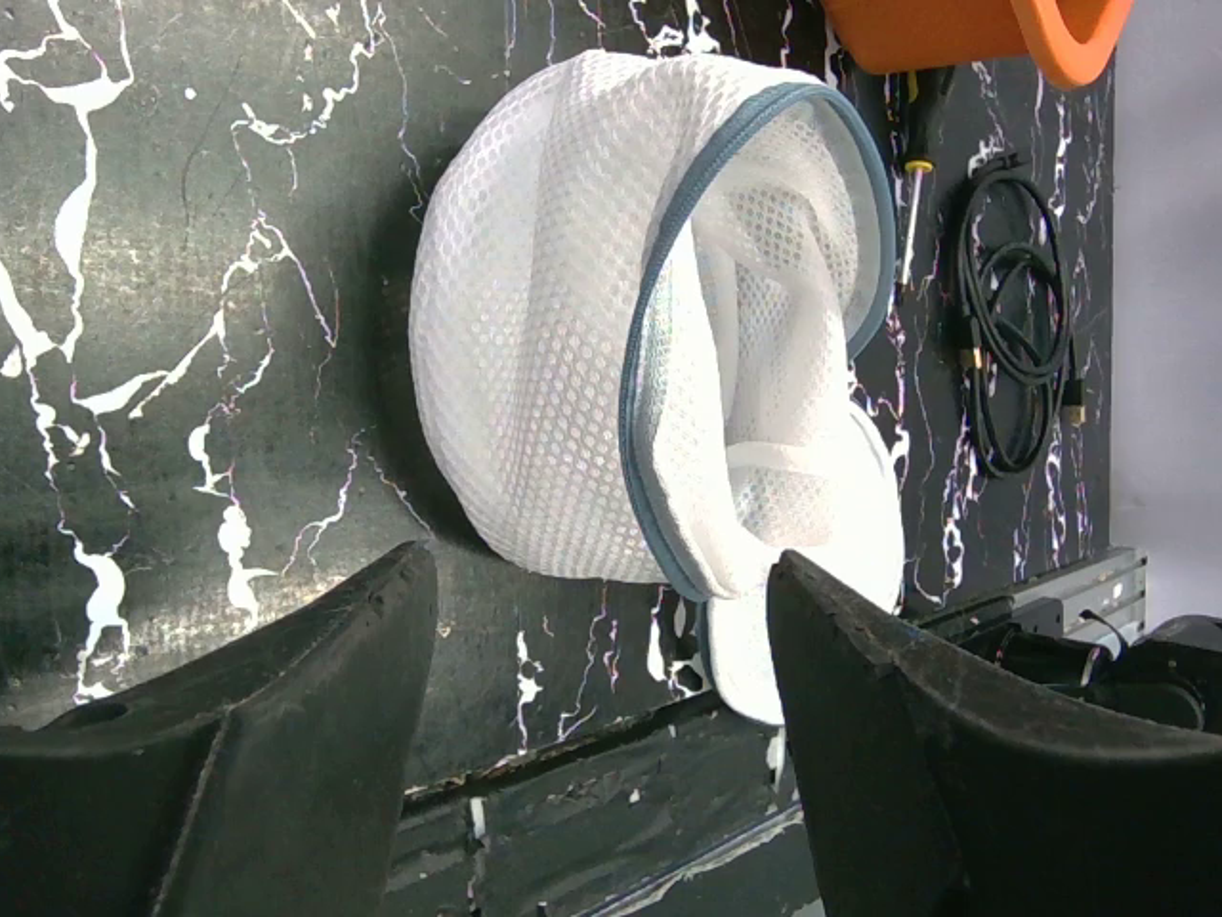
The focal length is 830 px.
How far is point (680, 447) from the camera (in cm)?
20.4
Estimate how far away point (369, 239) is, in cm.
25.0
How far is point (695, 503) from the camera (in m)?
0.218
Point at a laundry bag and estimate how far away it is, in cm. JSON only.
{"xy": [657, 249], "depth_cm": 16.8}
